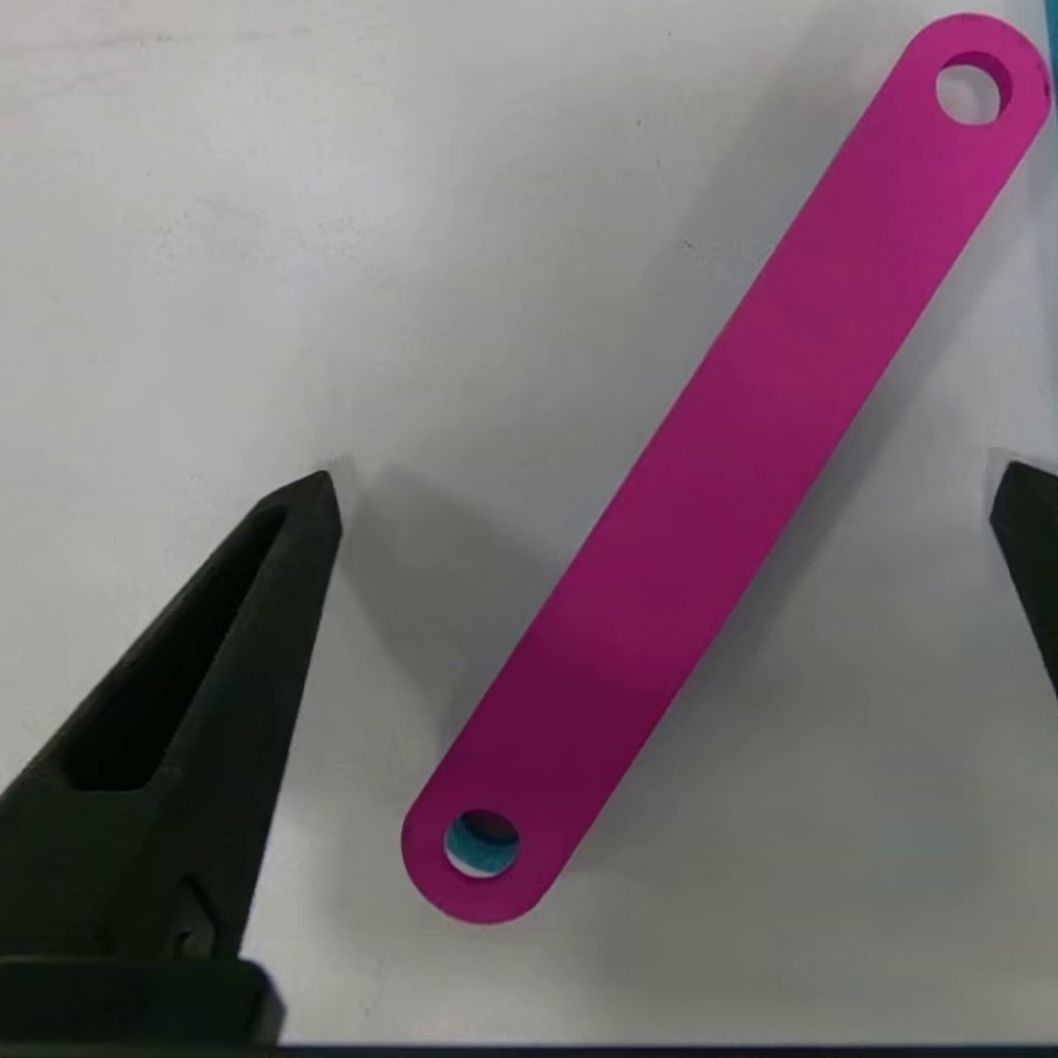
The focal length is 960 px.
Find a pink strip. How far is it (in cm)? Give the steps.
Position in the image: (726, 468)
Edge pixels: (661, 425), (794, 512)
Size in the image = √((794 - 661)² + (512 - 425)²) = 159 px
True size ≈ 1.9 cm
Distance from the camera = focal length × true size / size in the image = 960 × 1.9 / 159 = 11.5 cm
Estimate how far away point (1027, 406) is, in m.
0.131
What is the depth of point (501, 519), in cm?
13.2
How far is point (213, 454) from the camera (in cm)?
13.2
